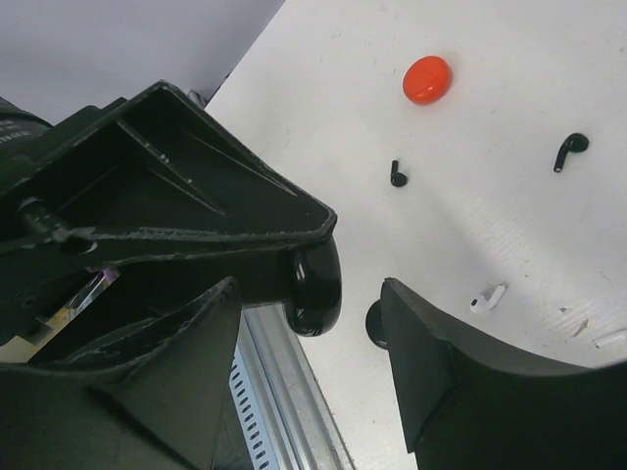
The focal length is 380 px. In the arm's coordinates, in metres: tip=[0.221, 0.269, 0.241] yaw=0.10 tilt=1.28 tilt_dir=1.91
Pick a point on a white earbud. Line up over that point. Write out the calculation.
White earbud: at (480, 304)
Spot straight below the gripper: (311, 282)
Offset right in the picture ≈ 0.004 m
Offset up in the picture ≈ 0.014 m (as if seen from straight overhead; perspective puts the point's pixel below the landing spot)
Picture right, in the arm's axes = (cos(yaw), sin(yaw)) = (cos(0.10), sin(0.10)) = (0.995, 0.100)
Picture up, in the arm's axes = (-sin(yaw), cos(yaw)) = (-0.100, 0.995)
Move = offset right × picture right + offset up × picture up = 0.004 × (0.995, 0.100) + 0.014 × (-0.100, 0.995) = (0.003, 0.014) m
Target = tip + move = (0.221, 0.269) + (0.003, 0.014) = (0.224, 0.283) m
Distance to move = √(0.003² + 0.014²) = 0.014 m
Lined up to begin with (within 0.02 m)? 0.014 < 0.02, so yes
